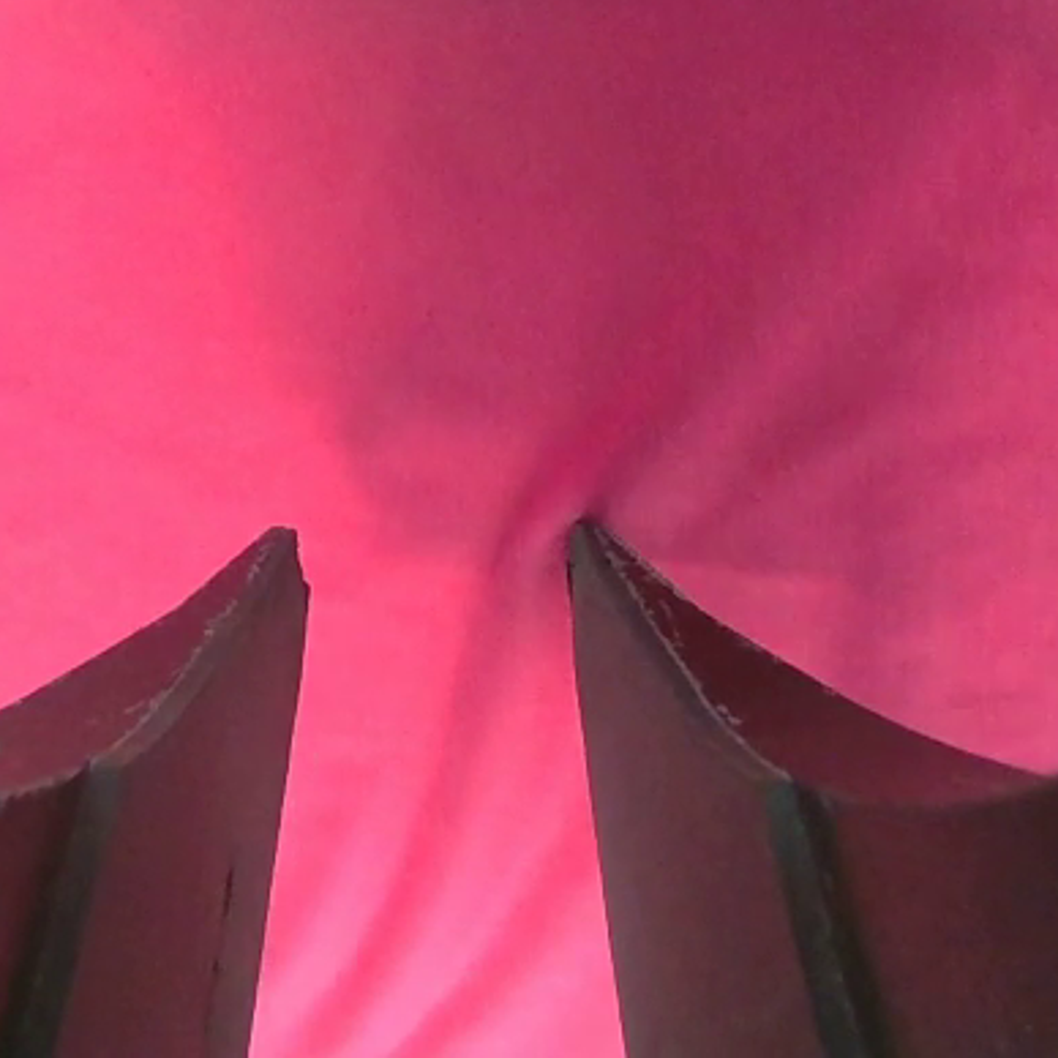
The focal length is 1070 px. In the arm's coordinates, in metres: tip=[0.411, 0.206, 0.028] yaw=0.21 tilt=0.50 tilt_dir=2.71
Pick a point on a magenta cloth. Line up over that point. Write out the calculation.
Magenta cloth: at (775, 164)
Going straight down, the gripper lands at: (466, 492)
Gap right in the picture: about 0.036 m
Gap up in the picture: about 0.056 m
Picture right, in the arm's axes = (cos(yaw), sin(yaw)) = (cos(0.21), sin(0.21)) = (0.978, 0.208)
Picture up, in the arm's axes = (-sin(yaw), cos(yaw)) = (-0.208, 0.978)
Move = gap right * picture right + gap up * picture up = 0.036 * (0.978, 0.208) + 0.056 * (-0.208, 0.978) = (0.024, 0.062) m
Goal = tip + move = (0.411, 0.206) + (0.024, 0.062) = (0.435, 0.268) m
Length of the move = sqrt(0.024^2 + 0.062^2) = 0.066 m
Lined up already (within 0.02 m)? 0.066 >= 0.02, so no
